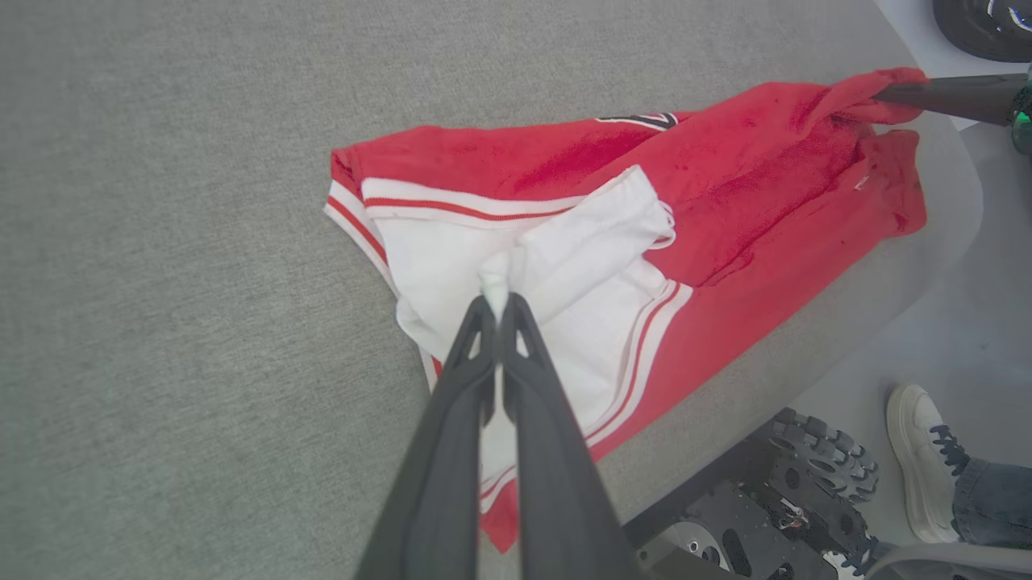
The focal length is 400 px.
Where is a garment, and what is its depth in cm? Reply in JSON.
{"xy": [589, 206], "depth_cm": 17.6}
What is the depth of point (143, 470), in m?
0.146
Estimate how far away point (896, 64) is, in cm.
40.9
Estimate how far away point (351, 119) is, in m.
0.205
